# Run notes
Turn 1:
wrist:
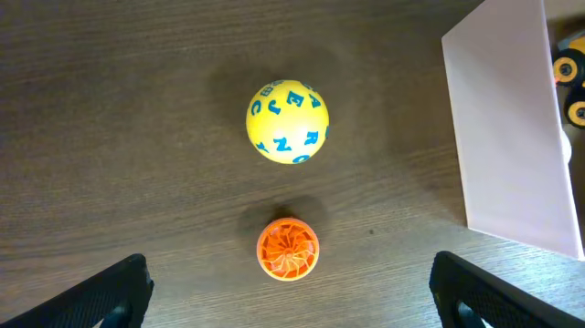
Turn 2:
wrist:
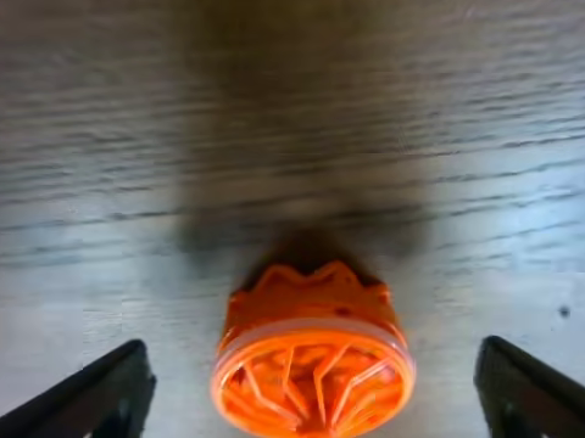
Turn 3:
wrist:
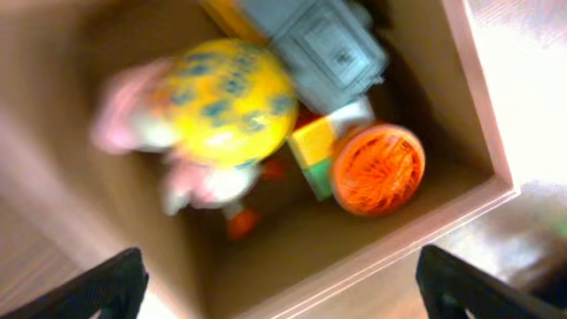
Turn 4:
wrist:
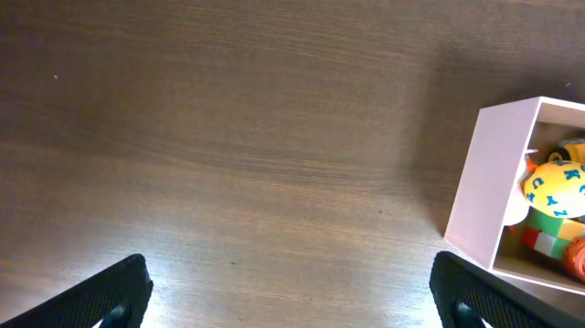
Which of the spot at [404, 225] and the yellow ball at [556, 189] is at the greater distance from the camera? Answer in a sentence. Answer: I'd go with the spot at [404, 225].
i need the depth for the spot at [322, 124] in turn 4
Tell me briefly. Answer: Close to 40.7cm.
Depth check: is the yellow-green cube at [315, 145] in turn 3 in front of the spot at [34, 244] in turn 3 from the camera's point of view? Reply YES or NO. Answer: YES
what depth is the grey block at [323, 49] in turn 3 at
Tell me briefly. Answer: Roughly 14.0cm.
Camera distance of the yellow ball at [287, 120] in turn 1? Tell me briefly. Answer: Roughly 21.1cm.
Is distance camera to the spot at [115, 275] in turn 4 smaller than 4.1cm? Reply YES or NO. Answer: NO
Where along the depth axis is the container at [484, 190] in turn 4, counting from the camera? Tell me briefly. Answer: Around 34.2cm.
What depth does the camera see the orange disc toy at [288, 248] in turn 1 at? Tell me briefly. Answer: Around 24.1cm.
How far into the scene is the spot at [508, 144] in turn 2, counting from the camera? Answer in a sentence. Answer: It's about 8.0cm away.
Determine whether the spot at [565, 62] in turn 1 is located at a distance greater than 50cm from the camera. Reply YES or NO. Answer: NO
